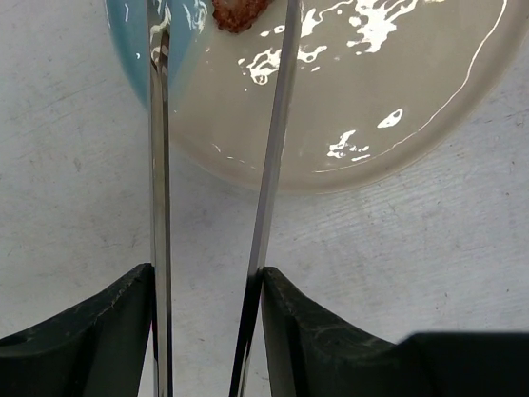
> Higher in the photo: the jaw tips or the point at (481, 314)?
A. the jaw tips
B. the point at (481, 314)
A
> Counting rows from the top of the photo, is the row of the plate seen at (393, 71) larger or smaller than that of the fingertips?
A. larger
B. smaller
B
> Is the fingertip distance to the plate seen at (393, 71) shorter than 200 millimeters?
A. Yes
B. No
A
